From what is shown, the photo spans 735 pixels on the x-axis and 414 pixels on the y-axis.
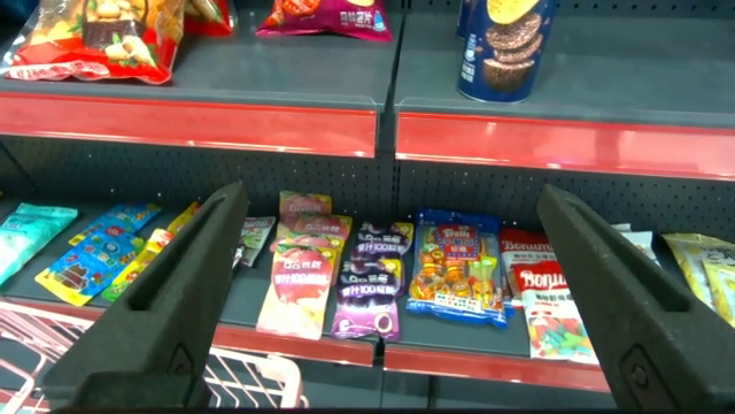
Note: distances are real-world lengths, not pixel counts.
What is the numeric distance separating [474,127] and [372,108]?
87 millimetres

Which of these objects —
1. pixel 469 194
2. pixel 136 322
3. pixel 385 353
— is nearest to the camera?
pixel 136 322

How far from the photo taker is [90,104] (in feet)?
1.182

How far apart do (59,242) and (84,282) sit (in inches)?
6.75

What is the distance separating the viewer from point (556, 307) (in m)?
0.608

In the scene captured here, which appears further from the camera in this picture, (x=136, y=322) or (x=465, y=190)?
(x=465, y=190)

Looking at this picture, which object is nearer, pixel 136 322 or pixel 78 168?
pixel 136 322

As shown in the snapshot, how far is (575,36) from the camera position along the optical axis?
17.94 inches

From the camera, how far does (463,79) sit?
1.099 feet

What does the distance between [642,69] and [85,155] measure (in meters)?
0.981

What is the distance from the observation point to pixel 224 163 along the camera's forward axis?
2.517 ft

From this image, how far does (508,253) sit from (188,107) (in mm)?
575

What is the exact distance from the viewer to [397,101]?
1.083 ft

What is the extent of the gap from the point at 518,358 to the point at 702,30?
0.495 metres

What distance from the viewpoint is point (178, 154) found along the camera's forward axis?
0.766 meters

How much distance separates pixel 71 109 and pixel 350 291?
44.8 cm

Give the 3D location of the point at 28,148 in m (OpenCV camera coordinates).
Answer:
(-0.741, -0.140, 0.805)

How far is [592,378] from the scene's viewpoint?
0.570 metres

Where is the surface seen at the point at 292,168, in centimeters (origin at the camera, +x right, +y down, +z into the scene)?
(-15.5, -9.0, 75.2)

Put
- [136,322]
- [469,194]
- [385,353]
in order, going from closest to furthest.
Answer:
[136,322], [385,353], [469,194]

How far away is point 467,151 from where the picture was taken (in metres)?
0.321

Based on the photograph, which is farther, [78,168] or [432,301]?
[78,168]

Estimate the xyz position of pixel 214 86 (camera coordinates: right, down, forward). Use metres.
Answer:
(-0.148, -0.120, 0.355)
